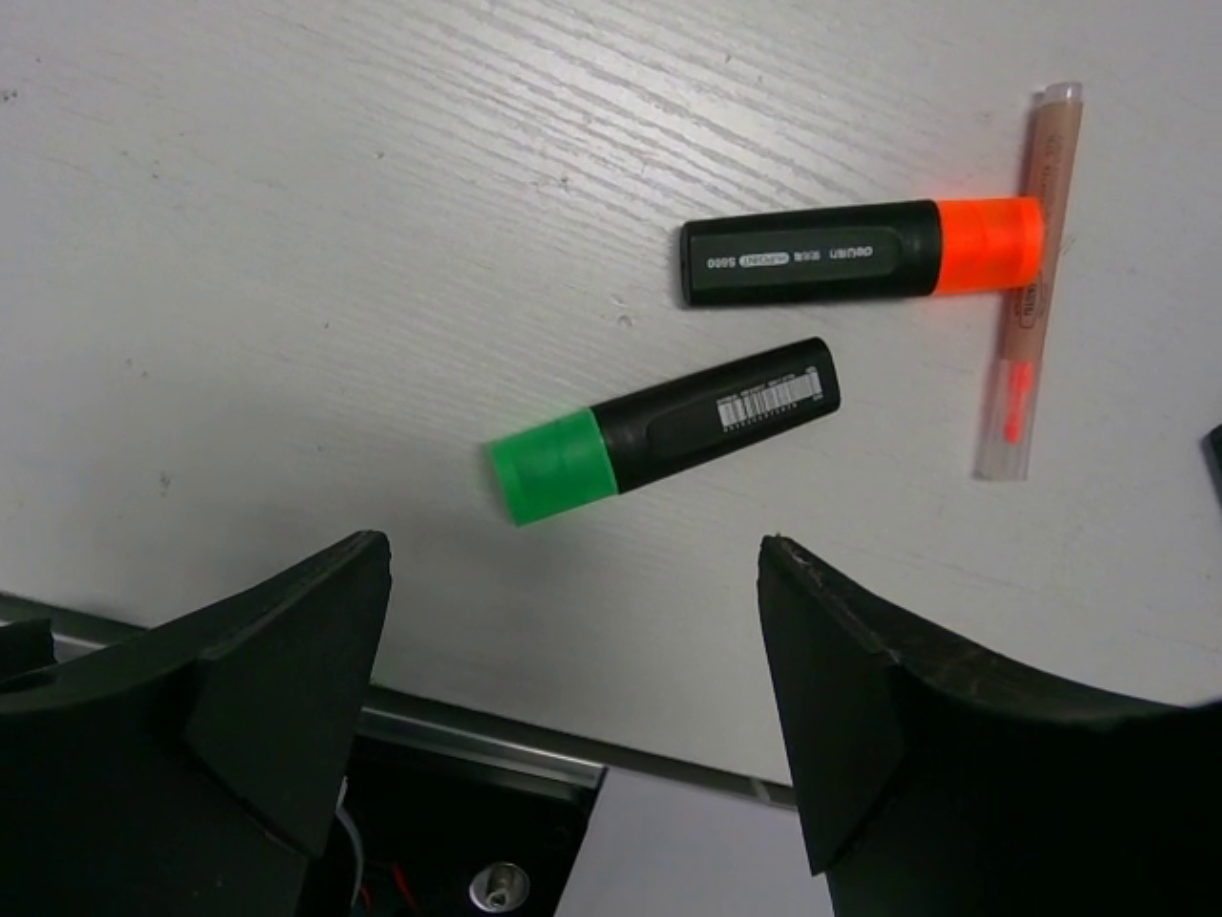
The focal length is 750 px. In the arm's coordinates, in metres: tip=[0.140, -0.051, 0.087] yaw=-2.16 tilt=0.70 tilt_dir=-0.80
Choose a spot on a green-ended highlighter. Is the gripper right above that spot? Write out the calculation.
Green-ended highlighter: pixel (613, 447)
Spot straight below the gripper: (540, 479)
Error right in the picture: about 0.021 m
Error up in the picture: about 0.009 m
Picture right, in the arm's axes = (cos(yaw), sin(yaw)) = (cos(-2.16), sin(-2.16)) = (-0.556, -0.831)
Picture up, in the arm's axes = (-sin(yaw), cos(yaw)) = (0.831, -0.556)
Move = error right * picture right + error up * picture up = 0.021 * (-0.556, -0.831) + 0.009 * (0.831, -0.556) = (-0.004, -0.022) m
Goal = tip + move = (0.140, -0.051) + (-0.004, -0.022) = (0.136, -0.073) m
Length of the move = sqrt((-0.004)^2 + (-0.022)^2) = 0.022 m
Lined up (within 0.02 m)? 0.022 >= 0.02, so no
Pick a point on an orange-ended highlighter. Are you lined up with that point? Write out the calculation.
Orange-ended highlighter: pixel (919, 247)
Spot straight below the gripper: (540, 479)
Error right in the picture: about 0.108 m
Error up in the picture: about 0.065 m
Picture right, in the arm's axes = (cos(yaw), sin(yaw)) = (cos(-2.16), sin(-2.16)) = (-0.556, -0.831)
Picture up, in the arm's axes = (-sin(yaw), cos(yaw)) = (0.831, -0.556)
Move = error right * picture right + error up * picture up = 0.108 * (-0.556, -0.831) + 0.065 * (0.831, -0.556) = (-0.006, -0.126) m
Goal = tip + move = (0.140, -0.051) + (-0.006, -0.126) = (0.134, -0.177) m
Length of the move = sqrt((-0.006)^2 + (-0.126)^2) = 0.126 m
Lined up (within 0.02 m)? 0.126 >= 0.02, so no
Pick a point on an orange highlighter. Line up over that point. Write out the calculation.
Orange highlighter: pixel (1003, 457)
Spot straight below the gripper: (540, 479)
Error right in the picture: about 0.150 m
Error up in the picture: about 0.002 m
Picture right, in the arm's axes = (cos(yaw), sin(yaw)) = (cos(-2.16), sin(-2.16)) = (-0.556, -0.831)
Picture up, in the arm's axes = (-sin(yaw), cos(yaw)) = (0.831, -0.556)
Move = error right * picture right + error up * picture up = 0.150 * (-0.556, -0.831) + 0.002 * (0.831, -0.556) = (-0.082, -0.126) m
Goal = tip + move = (0.140, -0.051) + (-0.082, -0.126) = (0.058, -0.177) m
Length of the move = sqrt((-0.082)^2 + (-0.126)^2) = 0.150 m
Lined up already (within 0.02 m)? 0.150 >= 0.02, so no
